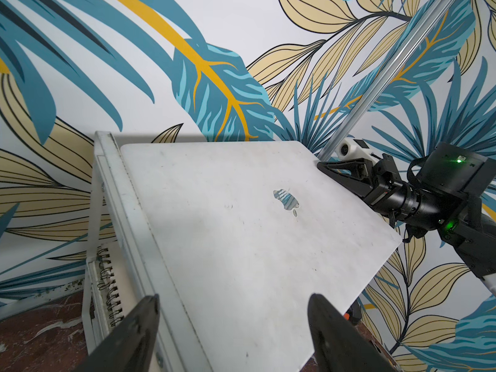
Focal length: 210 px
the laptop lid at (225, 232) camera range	7.3 inches.
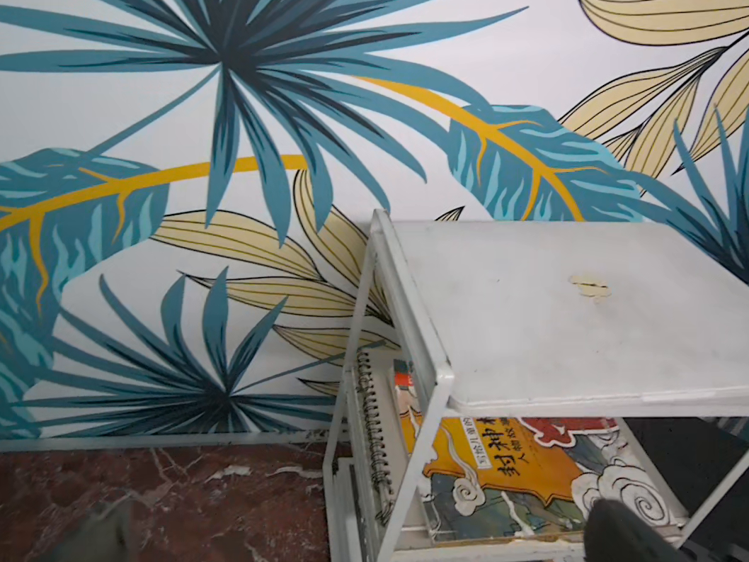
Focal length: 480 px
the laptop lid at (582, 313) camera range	14.3 inches.
